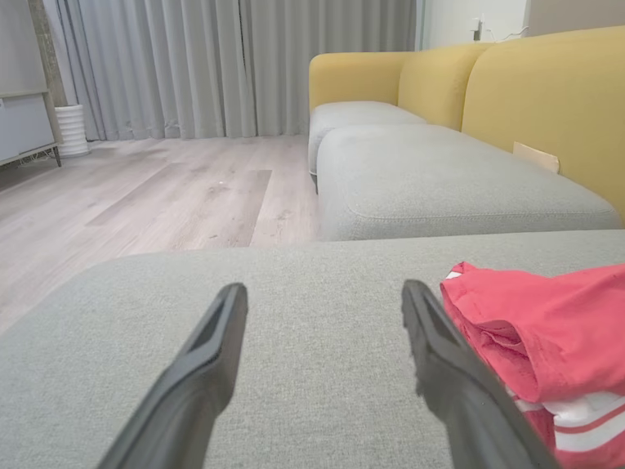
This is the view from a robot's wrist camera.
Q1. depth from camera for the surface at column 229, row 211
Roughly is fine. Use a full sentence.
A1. The distance from the camera to the surface at column 229, row 211 is 183 cm.

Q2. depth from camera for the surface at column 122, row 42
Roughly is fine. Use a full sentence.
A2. The distance from the camera to the surface at column 122, row 42 is 356 cm.

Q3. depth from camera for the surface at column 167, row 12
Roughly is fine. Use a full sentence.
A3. The distance from the camera to the surface at column 167, row 12 is 347 cm.

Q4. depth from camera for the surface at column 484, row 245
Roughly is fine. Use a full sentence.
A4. The distance from the camera to the surface at column 484, row 245 is 49 cm.

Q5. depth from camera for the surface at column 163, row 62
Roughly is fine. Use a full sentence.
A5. The distance from the camera to the surface at column 163, row 62 is 363 cm.

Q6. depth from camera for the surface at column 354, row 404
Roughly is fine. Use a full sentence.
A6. The distance from the camera to the surface at column 354, row 404 is 26 cm.

